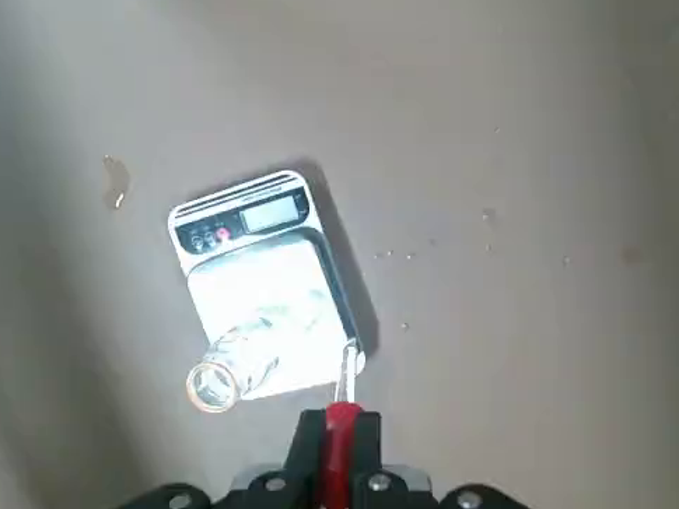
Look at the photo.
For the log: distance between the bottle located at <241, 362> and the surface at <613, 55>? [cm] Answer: roughly 38.8 cm
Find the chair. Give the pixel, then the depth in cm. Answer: not in frame
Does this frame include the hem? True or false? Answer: false
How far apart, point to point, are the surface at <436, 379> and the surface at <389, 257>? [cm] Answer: roughly 12.8 cm
